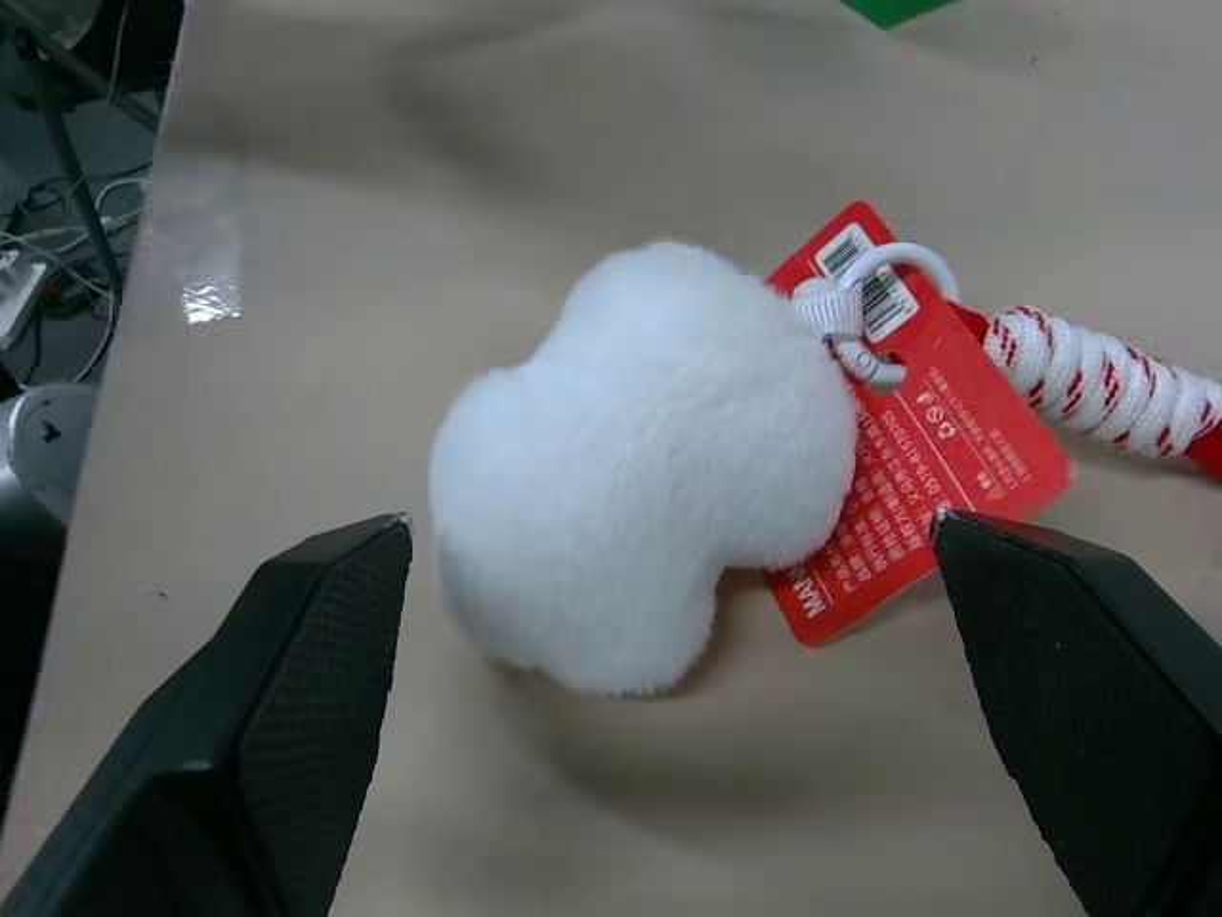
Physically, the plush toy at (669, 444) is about 7.1 centimeters in length.
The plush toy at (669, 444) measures 4.3 centimeters across.
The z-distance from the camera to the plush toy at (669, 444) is 10.5 centimeters.
